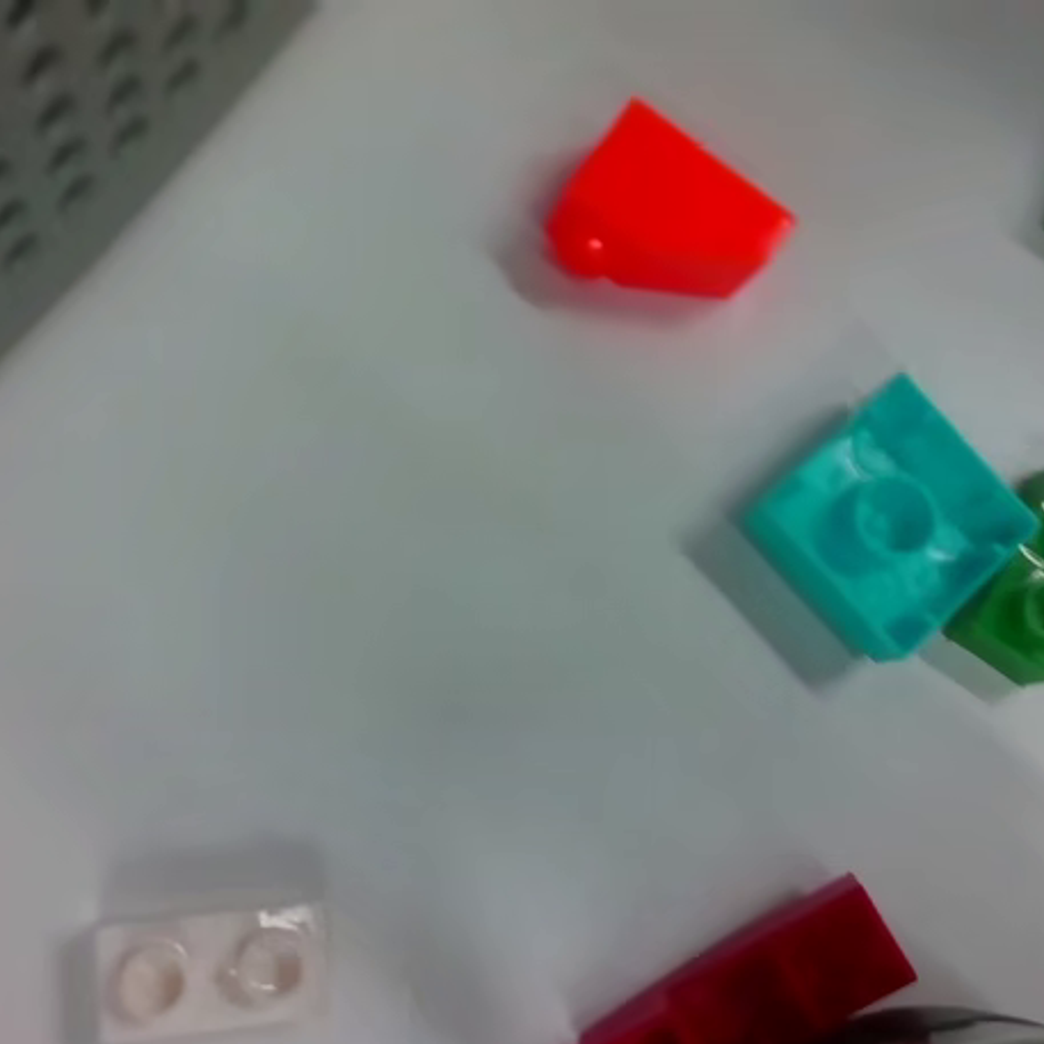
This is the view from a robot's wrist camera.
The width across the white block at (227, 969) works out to 15 mm.
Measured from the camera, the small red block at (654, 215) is 211 mm away.
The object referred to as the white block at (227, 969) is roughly 31 mm long.
